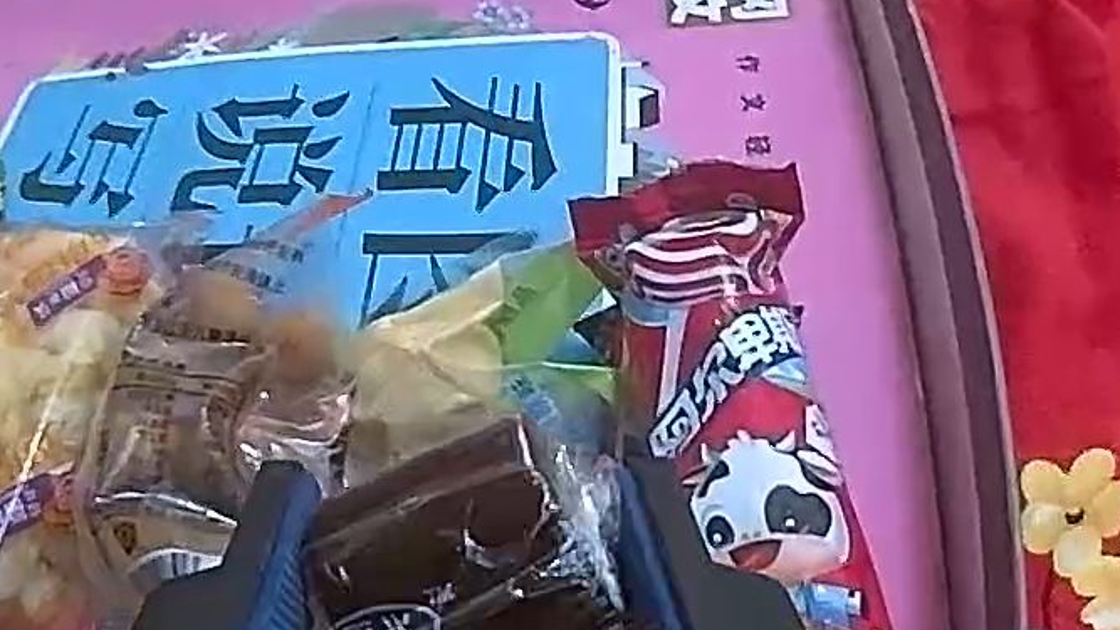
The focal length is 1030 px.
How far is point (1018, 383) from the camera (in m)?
0.17
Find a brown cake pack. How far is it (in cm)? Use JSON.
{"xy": [467, 553], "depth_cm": 10.7}
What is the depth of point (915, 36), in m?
0.19
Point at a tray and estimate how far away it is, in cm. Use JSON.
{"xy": [902, 52], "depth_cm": 19.8}
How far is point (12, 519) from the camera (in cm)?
15.5
